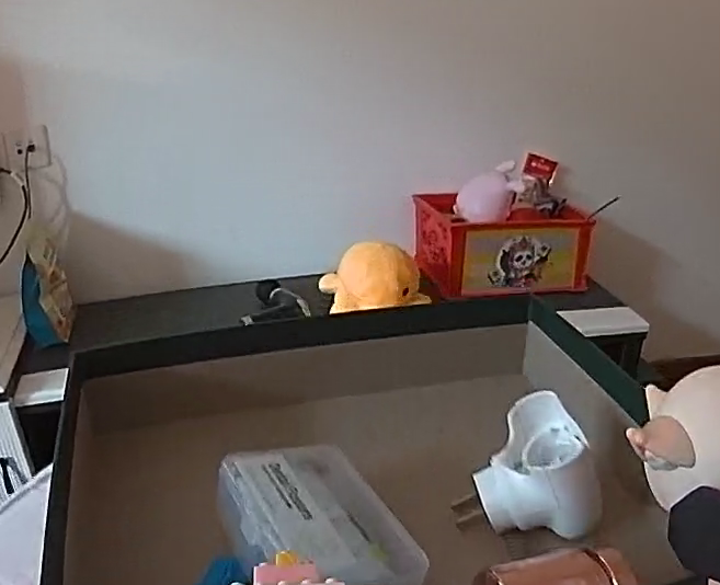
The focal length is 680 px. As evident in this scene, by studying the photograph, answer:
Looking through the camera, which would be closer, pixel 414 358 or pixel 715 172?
pixel 414 358

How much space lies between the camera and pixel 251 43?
124.9cm

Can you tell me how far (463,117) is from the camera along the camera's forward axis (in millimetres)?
1414

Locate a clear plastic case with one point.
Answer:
(316, 511)

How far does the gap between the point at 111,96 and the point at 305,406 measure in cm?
103.5

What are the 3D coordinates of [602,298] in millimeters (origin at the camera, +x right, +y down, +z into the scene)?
(503, -5, 1350)

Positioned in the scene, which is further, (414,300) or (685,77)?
(685,77)

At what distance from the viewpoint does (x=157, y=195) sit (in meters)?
1.302

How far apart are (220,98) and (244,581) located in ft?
3.799

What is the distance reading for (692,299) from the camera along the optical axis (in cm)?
176.2

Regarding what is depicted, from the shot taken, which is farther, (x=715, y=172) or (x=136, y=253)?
(x=715, y=172)

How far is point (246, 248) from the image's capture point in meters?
1.388

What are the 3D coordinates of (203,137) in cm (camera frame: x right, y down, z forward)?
(-29.7, -31.4, 128.8)

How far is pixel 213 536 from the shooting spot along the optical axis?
28.9 cm

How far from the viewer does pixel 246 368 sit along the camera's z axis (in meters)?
0.375

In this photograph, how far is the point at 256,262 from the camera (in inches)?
55.41

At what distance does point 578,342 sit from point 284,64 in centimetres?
106.2

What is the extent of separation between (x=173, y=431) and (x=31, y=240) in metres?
0.917
